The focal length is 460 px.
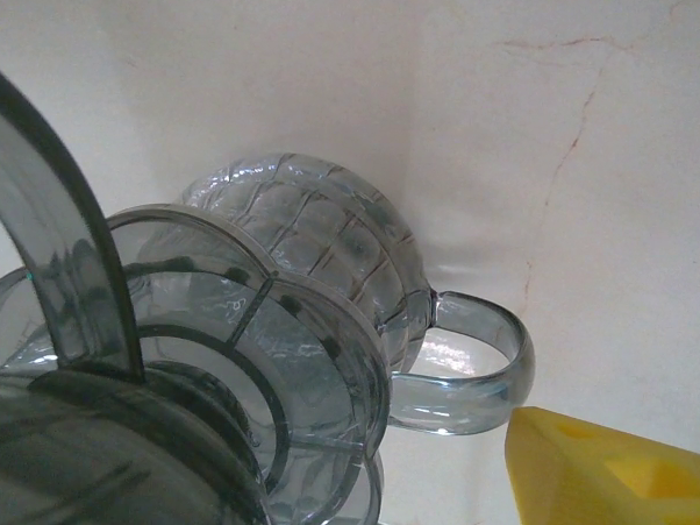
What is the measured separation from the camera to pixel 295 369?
0.305ft

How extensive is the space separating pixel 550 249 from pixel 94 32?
197 millimetres

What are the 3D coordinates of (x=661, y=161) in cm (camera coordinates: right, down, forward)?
(11.4, -3.7, 16.6)

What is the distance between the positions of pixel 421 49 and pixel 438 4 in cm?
1.6

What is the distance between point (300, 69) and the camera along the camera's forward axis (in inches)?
6.76

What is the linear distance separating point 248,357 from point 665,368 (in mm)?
180

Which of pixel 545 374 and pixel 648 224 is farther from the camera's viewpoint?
pixel 545 374

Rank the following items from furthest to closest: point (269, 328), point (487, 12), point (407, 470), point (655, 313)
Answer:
point (407, 470) > point (655, 313) > point (487, 12) > point (269, 328)

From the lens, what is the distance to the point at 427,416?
108 millimetres

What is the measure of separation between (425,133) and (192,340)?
12.1cm

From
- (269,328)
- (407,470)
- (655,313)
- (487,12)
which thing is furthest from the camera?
(407,470)

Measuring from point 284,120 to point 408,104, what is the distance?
48 millimetres

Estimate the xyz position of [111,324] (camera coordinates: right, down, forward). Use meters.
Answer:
(-0.035, 0.009, 0.067)

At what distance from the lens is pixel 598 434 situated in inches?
3.00

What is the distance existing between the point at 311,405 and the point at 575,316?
0.135 metres

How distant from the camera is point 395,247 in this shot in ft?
0.518

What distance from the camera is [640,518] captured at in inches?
2.14

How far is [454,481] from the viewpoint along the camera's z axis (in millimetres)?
213

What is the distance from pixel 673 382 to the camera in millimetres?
188

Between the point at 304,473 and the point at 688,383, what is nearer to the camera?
the point at 304,473

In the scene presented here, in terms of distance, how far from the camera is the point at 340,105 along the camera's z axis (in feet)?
0.570

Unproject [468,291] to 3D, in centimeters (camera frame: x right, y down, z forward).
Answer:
(4.8, 1.2, 18.7)

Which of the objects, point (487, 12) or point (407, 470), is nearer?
point (487, 12)
